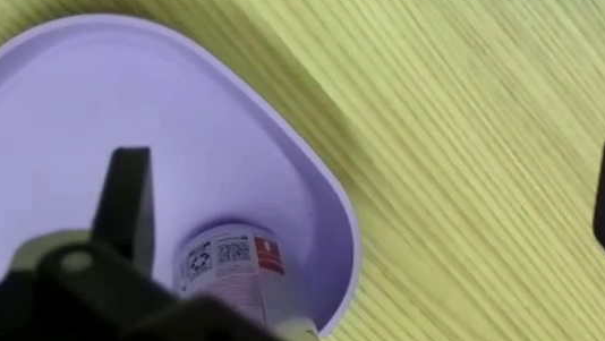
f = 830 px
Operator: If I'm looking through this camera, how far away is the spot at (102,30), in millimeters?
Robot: About 321mm
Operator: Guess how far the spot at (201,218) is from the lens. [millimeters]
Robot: About 362mm
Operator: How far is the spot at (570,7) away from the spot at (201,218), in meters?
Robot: About 0.177m
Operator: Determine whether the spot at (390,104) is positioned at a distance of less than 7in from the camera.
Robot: No
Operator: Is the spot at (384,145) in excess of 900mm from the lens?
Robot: No
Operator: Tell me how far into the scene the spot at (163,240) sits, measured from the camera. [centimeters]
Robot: About 36.4cm
